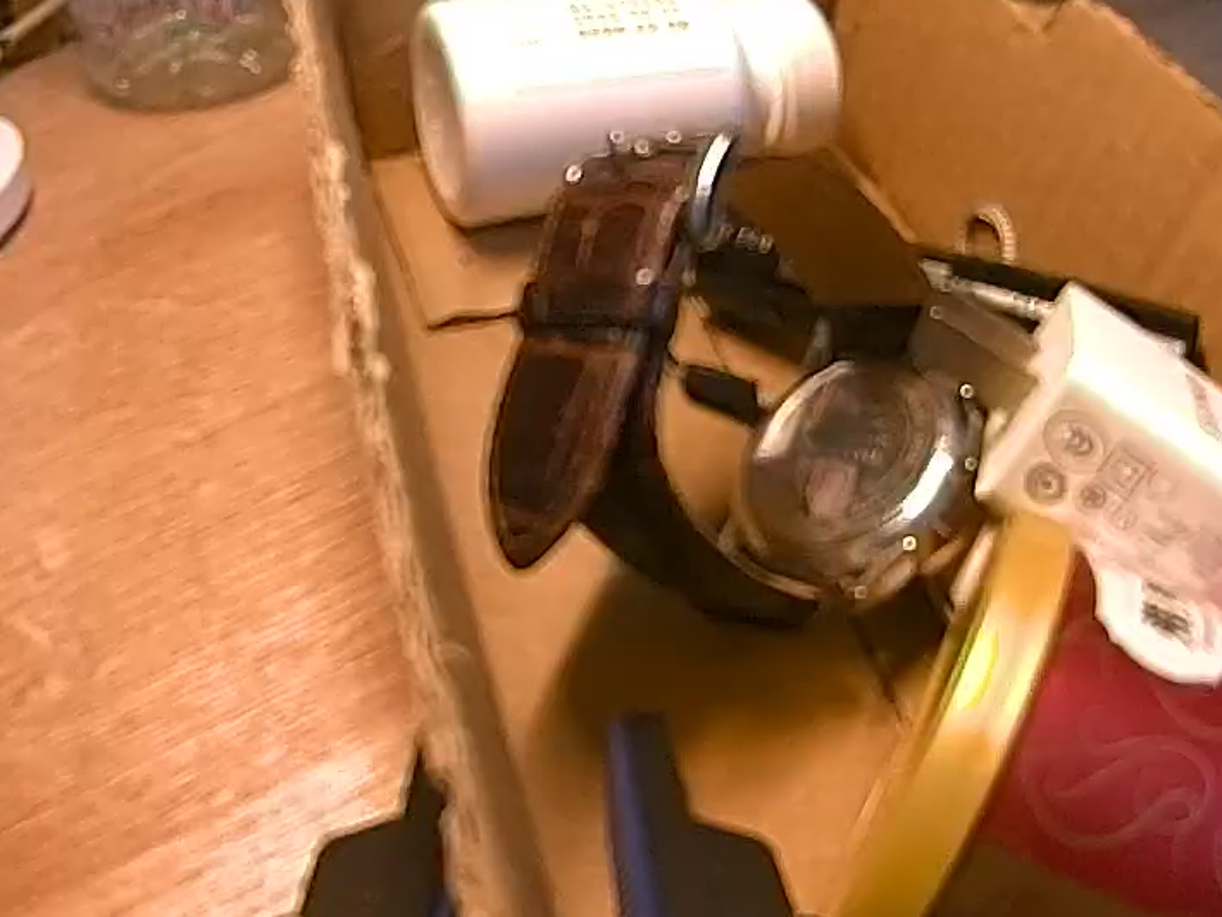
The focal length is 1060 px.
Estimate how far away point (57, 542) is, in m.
0.153
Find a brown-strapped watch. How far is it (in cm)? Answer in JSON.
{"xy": [581, 404], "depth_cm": 10.6}
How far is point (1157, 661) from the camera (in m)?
0.080
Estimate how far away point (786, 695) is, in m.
0.141
